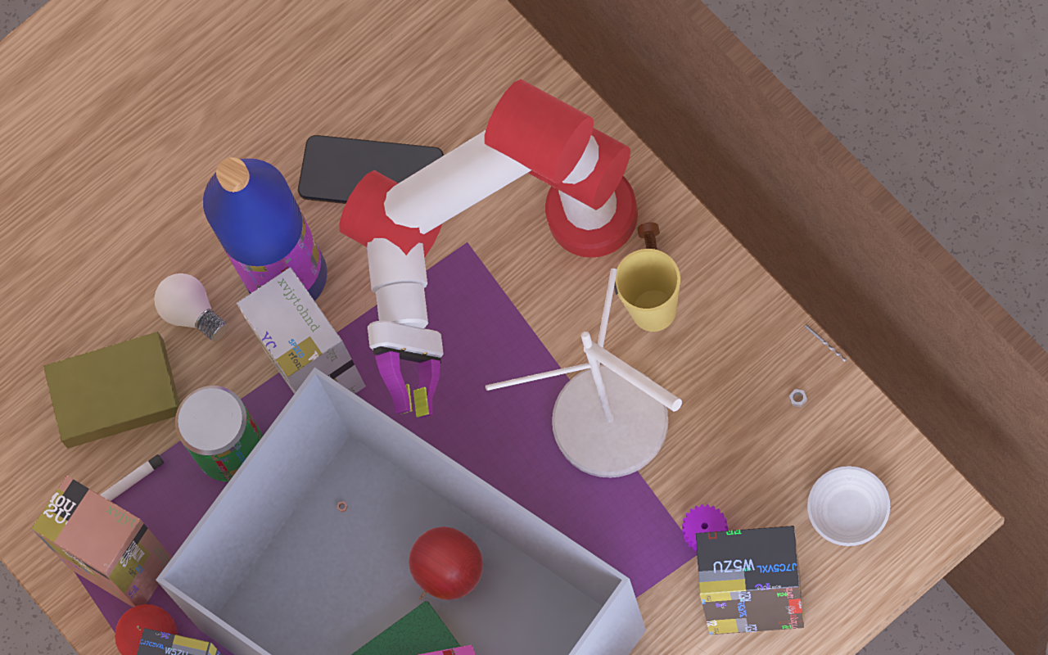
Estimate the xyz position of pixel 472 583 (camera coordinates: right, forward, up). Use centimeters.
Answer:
(-5.2, 342.8, -25.9)

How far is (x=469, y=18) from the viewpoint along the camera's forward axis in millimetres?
3676

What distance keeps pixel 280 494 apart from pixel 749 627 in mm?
495

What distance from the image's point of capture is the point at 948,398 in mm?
3632

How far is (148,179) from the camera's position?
3.66 meters

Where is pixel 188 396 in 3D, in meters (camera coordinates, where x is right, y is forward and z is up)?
(-0.342, 3.459, -0.071)

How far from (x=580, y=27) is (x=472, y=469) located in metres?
0.60

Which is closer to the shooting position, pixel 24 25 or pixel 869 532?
pixel 869 532

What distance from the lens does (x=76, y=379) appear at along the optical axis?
3563 mm

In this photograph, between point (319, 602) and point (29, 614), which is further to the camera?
point (29, 614)

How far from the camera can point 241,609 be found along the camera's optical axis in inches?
137.54

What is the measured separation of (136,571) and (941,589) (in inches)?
52.57

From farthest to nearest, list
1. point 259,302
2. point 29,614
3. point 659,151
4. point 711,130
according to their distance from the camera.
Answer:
point 29,614 → point 659,151 → point 711,130 → point 259,302

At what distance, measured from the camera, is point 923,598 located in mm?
4381

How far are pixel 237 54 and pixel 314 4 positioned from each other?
0.332 feet

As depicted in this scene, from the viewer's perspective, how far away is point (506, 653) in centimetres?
344.9

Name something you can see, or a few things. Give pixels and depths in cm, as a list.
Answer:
- box (750, 580): 326.8 cm
- gear (702, 521): 344.9 cm

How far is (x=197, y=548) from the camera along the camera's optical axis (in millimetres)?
3324
